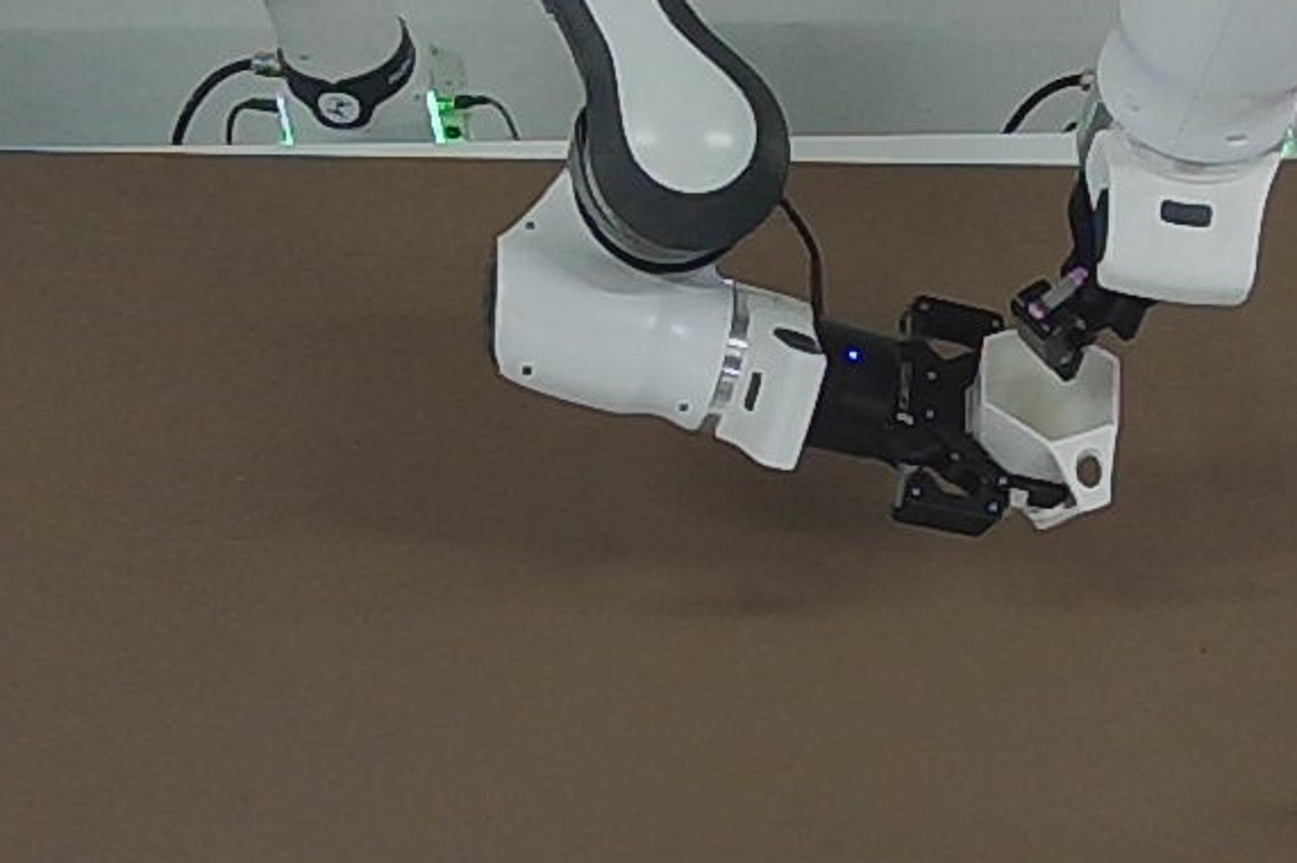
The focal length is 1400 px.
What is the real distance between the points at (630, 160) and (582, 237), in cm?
10.3
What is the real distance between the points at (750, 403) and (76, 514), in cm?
57.3
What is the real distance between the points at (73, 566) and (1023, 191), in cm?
81.8
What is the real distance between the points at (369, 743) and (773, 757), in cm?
26.6
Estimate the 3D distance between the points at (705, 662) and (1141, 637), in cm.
30.5
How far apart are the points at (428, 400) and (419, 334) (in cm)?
7.0
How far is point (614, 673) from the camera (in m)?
0.95
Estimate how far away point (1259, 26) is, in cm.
51.6
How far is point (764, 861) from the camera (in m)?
0.88
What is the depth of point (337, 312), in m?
1.14
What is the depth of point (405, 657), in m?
0.96
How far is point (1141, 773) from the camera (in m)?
0.92
